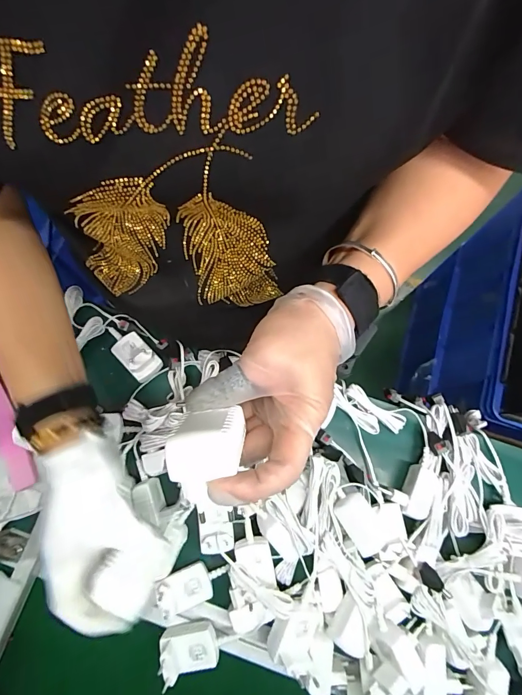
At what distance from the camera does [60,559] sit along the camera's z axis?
0.854 ft

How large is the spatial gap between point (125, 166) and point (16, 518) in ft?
1.42

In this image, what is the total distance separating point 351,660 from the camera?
0.41m

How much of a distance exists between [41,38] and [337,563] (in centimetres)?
46.3

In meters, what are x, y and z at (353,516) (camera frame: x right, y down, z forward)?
(0.101, 0.186, 0.412)

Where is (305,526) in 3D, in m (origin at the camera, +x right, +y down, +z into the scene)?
(0.049, 0.198, 0.412)

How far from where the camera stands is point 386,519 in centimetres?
43.5

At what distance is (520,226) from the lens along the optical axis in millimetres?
806

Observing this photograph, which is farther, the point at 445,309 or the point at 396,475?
the point at 445,309

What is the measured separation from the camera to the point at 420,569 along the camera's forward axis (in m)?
0.41

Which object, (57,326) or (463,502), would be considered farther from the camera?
(463,502)

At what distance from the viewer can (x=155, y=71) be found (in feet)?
0.53

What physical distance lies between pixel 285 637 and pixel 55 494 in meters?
0.28

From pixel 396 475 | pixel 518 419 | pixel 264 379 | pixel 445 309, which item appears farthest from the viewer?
pixel 445 309

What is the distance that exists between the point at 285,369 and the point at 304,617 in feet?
1.03

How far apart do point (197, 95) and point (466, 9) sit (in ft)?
0.35

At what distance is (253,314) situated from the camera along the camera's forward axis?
514 millimetres

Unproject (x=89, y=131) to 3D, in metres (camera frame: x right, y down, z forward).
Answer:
(-0.079, -0.099, 0.175)

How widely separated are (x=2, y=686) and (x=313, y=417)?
542 mm

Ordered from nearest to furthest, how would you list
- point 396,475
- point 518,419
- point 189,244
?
point 189,244 < point 396,475 < point 518,419

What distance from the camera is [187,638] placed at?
0.40 m

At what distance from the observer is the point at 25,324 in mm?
302

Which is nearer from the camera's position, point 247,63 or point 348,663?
point 247,63
